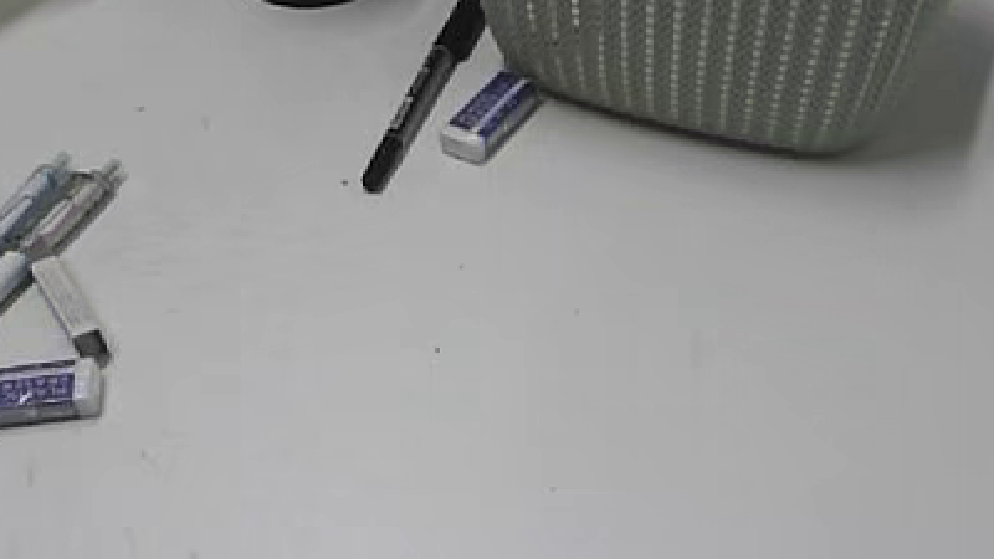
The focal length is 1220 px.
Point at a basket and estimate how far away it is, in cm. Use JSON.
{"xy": [749, 16], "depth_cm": 46.0}
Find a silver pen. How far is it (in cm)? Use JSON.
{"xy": [93, 190], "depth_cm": 49.8}
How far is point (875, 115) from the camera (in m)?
0.497
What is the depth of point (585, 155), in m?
0.518
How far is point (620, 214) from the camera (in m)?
0.495
